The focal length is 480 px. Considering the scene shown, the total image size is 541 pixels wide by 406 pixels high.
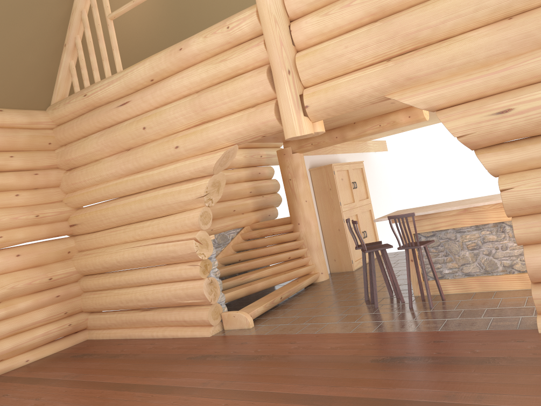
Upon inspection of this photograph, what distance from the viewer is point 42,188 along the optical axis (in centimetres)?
876

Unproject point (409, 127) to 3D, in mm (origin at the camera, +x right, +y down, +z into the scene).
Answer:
(3679, -1981, 12591)

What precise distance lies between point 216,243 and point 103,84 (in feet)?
12.2

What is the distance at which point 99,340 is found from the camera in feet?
28.5

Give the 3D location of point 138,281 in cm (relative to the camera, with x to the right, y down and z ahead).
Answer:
(-226, 133, 814)

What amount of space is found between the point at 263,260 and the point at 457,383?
230 inches

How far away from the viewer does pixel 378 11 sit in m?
5.54

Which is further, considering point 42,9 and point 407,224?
point 42,9

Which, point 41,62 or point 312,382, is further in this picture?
point 41,62

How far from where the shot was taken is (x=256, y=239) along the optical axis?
10.4m

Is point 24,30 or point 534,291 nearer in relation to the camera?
point 534,291

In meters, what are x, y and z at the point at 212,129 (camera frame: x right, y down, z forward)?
(-0.84, -1.06, 6.91)

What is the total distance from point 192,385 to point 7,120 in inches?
233

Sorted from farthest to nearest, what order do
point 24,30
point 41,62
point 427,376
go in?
point 41,62
point 24,30
point 427,376

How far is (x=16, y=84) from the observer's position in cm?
837

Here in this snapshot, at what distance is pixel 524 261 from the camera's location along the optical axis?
6.46 metres

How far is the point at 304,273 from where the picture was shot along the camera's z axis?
9776 millimetres

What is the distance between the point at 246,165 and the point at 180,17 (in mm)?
3522

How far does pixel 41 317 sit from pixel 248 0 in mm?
8607

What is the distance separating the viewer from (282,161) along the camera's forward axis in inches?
399

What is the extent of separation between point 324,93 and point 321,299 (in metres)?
3.90

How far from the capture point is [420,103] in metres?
5.33

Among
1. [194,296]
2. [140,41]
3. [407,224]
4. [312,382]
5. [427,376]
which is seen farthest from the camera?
[140,41]
